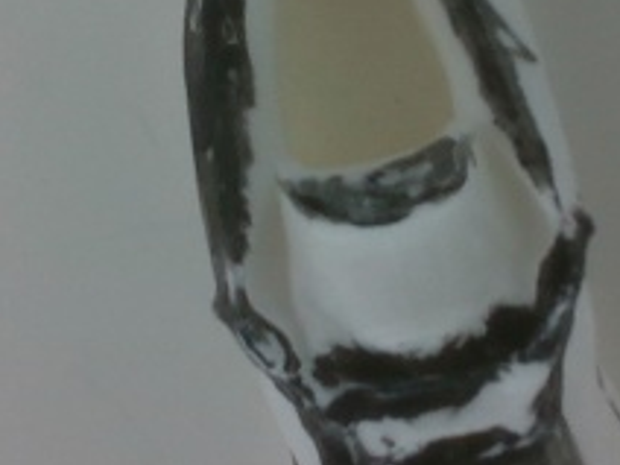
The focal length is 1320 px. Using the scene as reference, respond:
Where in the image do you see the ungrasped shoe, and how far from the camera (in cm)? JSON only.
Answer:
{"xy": [402, 206], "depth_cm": 14.7}

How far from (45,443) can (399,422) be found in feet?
0.274

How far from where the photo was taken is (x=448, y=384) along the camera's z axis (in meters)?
0.159

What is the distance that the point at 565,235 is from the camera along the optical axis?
0.155 meters

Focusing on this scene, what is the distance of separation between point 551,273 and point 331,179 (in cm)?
2.8

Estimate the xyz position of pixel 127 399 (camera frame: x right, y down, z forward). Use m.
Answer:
(-0.030, 0.028, 0.222)

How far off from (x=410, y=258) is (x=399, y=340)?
1.1 centimetres

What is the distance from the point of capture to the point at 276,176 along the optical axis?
0.508 feet

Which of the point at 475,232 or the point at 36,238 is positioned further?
the point at 36,238

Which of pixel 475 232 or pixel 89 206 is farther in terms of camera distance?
pixel 89 206

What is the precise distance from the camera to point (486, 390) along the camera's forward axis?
0.525 ft

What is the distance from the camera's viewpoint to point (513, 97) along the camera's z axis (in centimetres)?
15.5

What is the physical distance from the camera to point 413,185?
0.480 feet

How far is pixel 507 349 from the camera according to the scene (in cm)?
15.7

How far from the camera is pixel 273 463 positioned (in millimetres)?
222

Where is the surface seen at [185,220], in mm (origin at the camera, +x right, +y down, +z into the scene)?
(-20, -2, 217)

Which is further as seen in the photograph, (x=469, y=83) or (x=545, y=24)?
(x=545, y=24)

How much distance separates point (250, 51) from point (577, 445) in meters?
0.065
